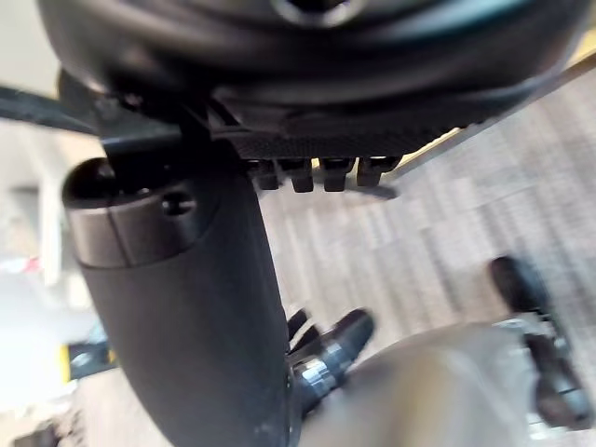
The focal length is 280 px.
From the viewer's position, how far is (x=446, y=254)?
0.62 metres

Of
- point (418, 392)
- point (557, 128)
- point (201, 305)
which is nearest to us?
point (201, 305)

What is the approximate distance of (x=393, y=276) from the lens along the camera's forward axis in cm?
70.5

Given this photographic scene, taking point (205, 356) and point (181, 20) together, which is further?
point (205, 356)

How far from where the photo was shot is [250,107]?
0.05 meters

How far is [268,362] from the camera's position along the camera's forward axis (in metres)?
0.07

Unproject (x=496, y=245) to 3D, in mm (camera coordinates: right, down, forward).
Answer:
(386, 35, 559)

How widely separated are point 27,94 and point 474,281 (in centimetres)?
71.8

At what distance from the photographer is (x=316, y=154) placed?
0.07 metres

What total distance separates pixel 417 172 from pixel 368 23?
687 millimetres

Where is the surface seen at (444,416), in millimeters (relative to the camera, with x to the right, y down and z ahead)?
(53, 71, 106)

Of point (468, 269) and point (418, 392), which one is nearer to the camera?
point (418, 392)

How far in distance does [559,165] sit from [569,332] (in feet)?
0.98

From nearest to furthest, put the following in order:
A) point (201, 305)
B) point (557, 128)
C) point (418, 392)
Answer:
point (201, 305) → point (418, 392) → point (557, 128)

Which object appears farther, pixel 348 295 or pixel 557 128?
pixel 348 295

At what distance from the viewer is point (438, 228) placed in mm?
631

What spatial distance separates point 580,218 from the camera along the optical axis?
47.9 cm

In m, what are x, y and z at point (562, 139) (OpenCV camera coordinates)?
(0.464, -0.159, 0.496)

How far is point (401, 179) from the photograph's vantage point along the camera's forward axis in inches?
27.08

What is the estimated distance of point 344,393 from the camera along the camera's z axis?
0.13m

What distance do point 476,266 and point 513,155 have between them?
229 mm

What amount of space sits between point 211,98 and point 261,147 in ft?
0.07
